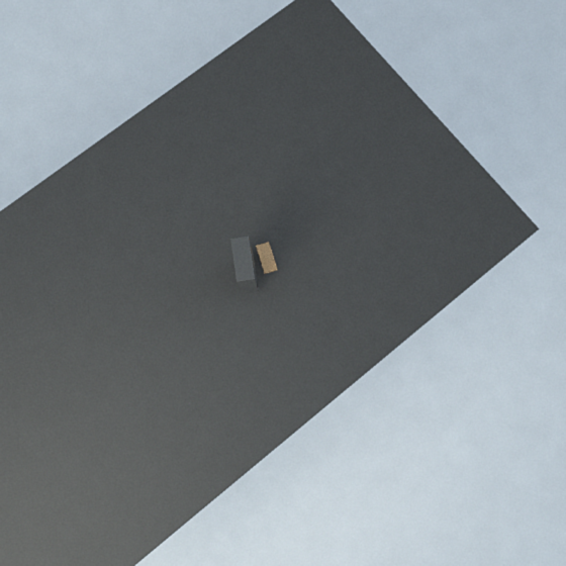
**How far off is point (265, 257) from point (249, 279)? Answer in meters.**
0.160

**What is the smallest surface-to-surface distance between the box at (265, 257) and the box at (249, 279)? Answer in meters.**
0.010

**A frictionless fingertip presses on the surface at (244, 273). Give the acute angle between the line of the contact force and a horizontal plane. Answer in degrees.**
90

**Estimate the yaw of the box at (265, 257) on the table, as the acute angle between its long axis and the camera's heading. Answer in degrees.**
18

